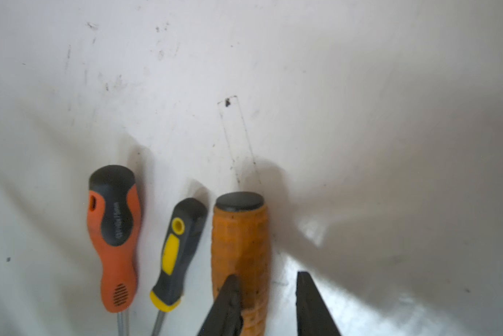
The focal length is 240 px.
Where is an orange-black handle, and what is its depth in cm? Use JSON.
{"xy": [114, 203], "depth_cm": 13.4}
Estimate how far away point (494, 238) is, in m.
0.084
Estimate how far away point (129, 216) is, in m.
0.139
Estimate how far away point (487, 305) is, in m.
0.086
